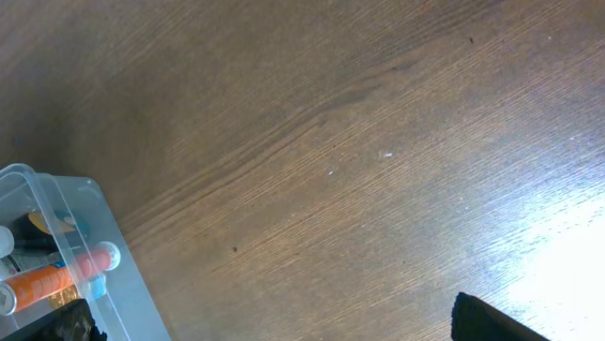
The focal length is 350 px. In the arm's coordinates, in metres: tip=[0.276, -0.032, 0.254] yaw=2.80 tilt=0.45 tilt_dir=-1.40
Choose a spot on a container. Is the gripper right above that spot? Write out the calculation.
Container: pixel (18, 192)
Spot straight below the gripper: (319, 216)
Error right in the image ≈ -0.294 m
Error up in the image ≈ 0.022 m
Image right, in the arm's axes = (cos(yaw), sin(yaw)) = (cos(2.80), sin(2.80)) = (-0.942, 0.335)
Image up, in the arm's axes = (-sin(yaw), cos(yaw)) = (-0.335, -0.942)
Move = error right * image right + error up * image up = -0.294 * (-0.942, 0.335) + 0.022 * (-0.335, -0.942) = (0.270, -0.119) m
Goal = tip + move = (0.276, -0.032) + (0.270, -0.119) = (0.546, -0.151) m
Distance to move = sqrt(0.270^2 + (-0.119)^2) = 0.295 m
Lined up (within 0.02 m)? 0.295 >= 0.02, so no
